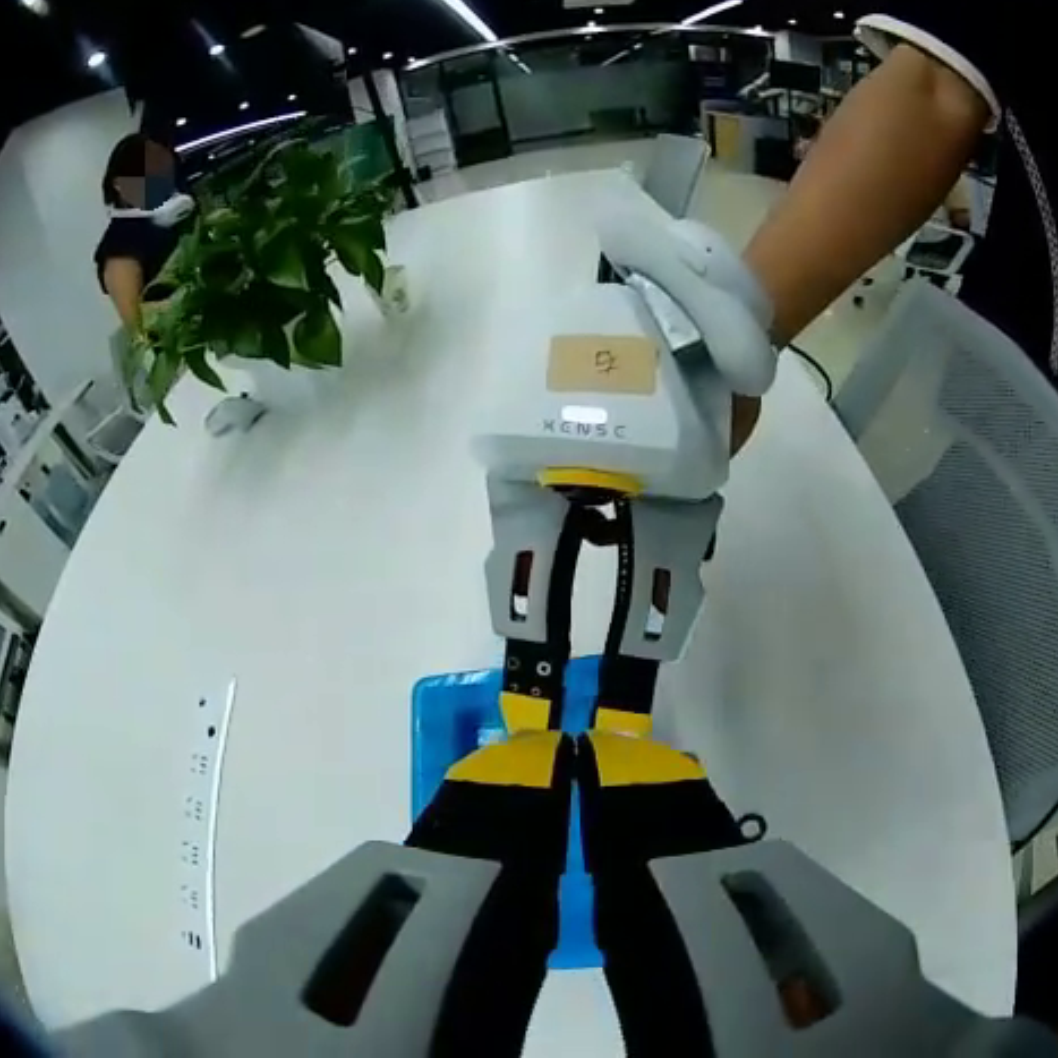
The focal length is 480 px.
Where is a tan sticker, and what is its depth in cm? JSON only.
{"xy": [585, 365], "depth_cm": 10.8}
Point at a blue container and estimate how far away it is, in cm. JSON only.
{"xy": [454, 705], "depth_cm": 27.4}
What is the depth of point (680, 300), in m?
0.11
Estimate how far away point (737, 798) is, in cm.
23.1
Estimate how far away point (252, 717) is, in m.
0.30
